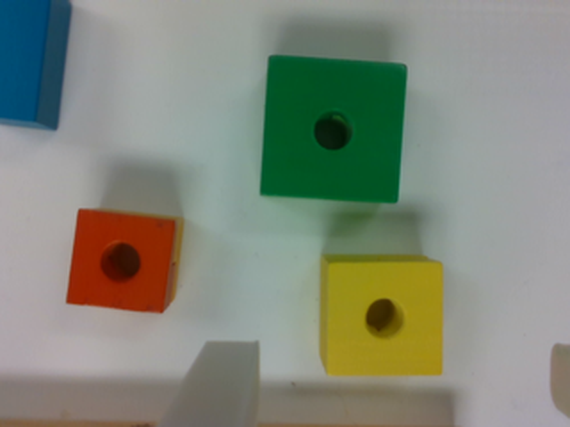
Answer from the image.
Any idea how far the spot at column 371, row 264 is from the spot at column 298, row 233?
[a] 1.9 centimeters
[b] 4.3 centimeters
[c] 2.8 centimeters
b
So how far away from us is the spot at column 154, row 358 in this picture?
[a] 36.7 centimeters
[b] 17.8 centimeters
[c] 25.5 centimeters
c
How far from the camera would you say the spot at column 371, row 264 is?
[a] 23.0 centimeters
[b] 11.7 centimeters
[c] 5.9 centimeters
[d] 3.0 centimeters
a
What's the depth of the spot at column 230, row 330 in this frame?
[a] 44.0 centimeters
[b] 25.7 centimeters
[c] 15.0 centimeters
b
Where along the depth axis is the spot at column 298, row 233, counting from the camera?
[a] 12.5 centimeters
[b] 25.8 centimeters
b
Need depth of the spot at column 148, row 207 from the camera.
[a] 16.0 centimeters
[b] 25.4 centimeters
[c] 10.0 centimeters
b
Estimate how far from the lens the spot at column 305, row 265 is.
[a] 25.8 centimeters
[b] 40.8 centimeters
a
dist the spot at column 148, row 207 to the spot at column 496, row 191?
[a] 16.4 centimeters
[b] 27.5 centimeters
a
